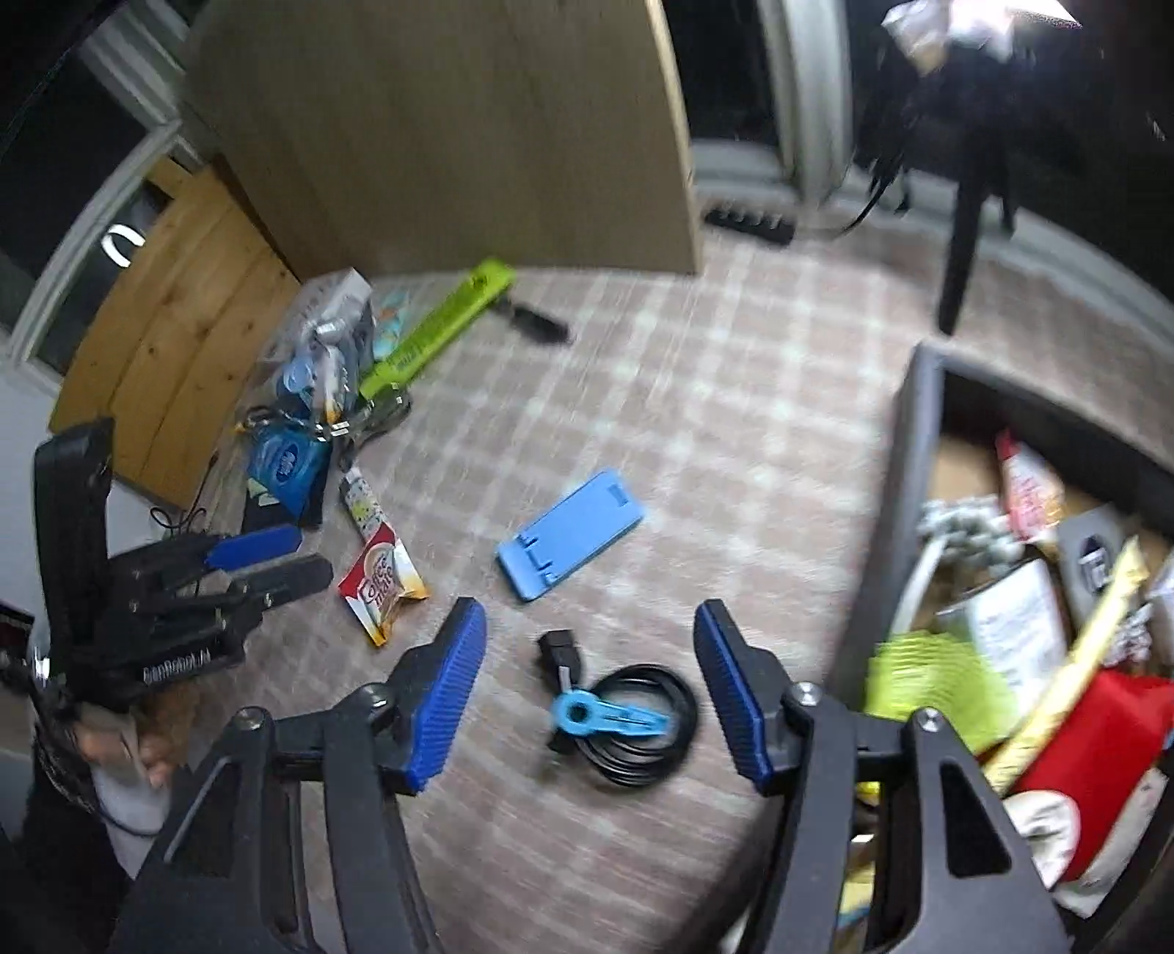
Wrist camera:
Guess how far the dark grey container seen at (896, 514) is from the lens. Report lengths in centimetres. 15.4 centimetres.
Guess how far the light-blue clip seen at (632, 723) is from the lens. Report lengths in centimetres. 17.7 centimetres.
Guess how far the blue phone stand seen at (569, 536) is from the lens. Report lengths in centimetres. 23.5 centimetres.
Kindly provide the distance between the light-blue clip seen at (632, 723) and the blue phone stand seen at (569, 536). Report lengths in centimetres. 10.1 centimetres.
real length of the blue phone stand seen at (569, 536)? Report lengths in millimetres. 79 millimetres.
